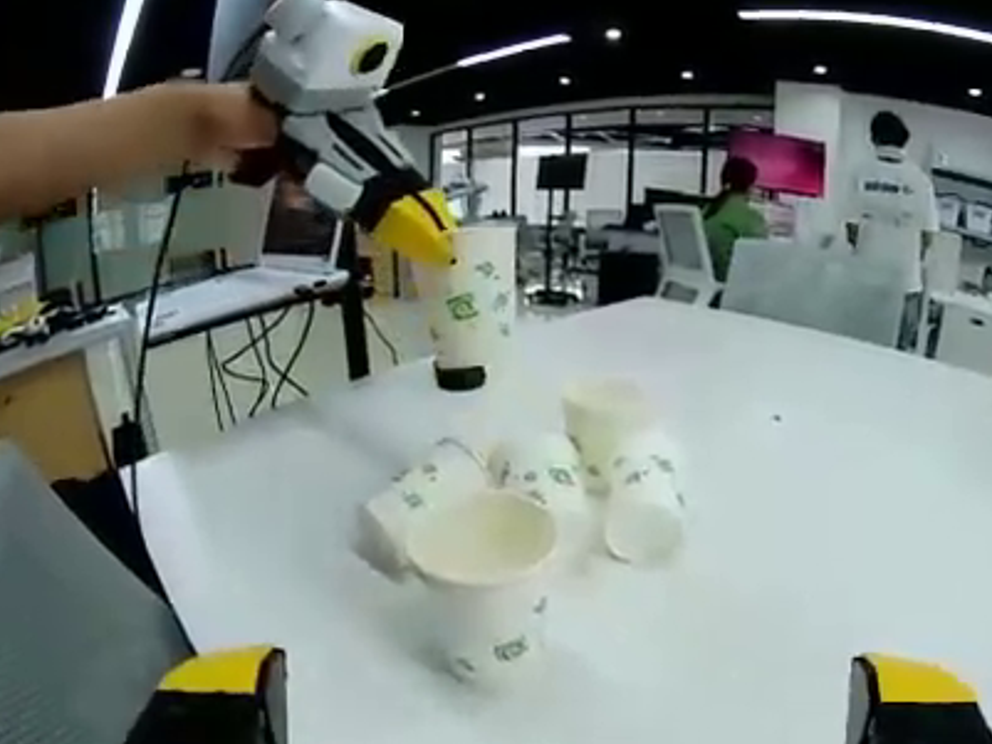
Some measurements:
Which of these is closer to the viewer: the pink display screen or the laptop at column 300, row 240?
laptop
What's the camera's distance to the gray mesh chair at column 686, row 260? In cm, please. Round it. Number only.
227
